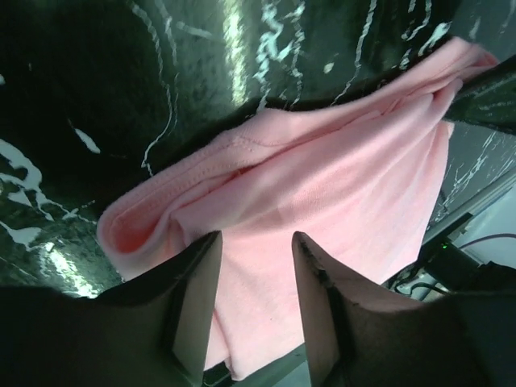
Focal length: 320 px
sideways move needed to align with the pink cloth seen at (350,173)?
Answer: 47 mm to the right.
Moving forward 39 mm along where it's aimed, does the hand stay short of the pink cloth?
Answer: No.
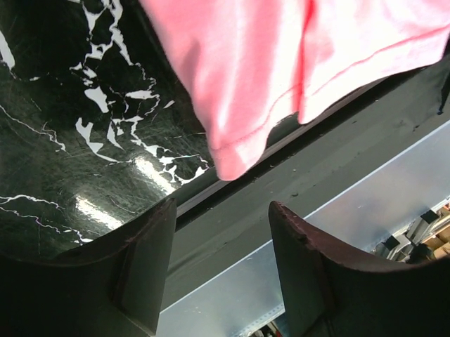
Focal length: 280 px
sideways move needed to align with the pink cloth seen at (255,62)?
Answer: 16 mm to the right.
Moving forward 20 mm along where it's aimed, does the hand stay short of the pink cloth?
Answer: Yes.
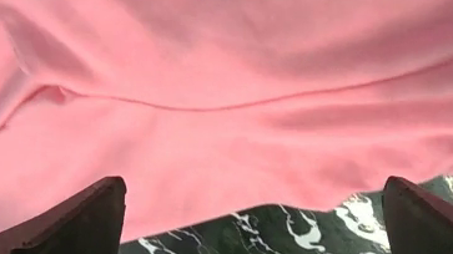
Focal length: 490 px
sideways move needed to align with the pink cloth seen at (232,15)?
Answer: 7 mm to the left.
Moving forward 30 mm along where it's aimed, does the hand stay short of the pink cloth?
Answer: Yes.
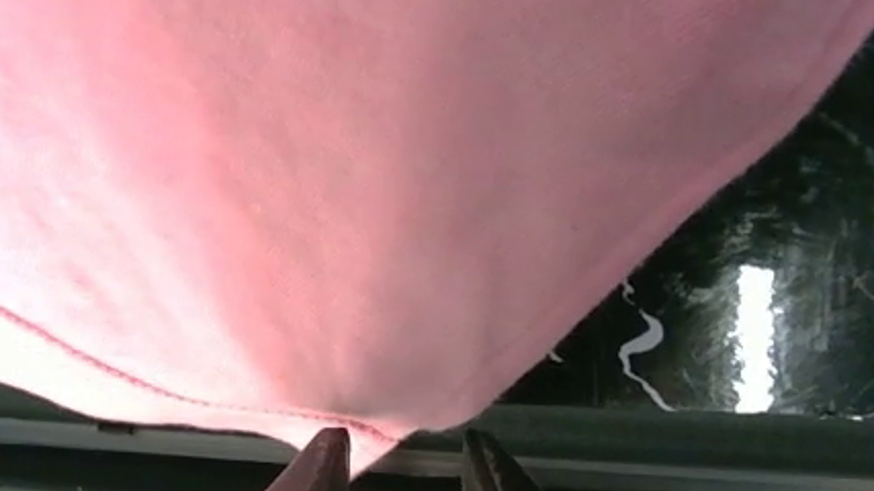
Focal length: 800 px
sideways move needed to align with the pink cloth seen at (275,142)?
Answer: 15 mm to the left.
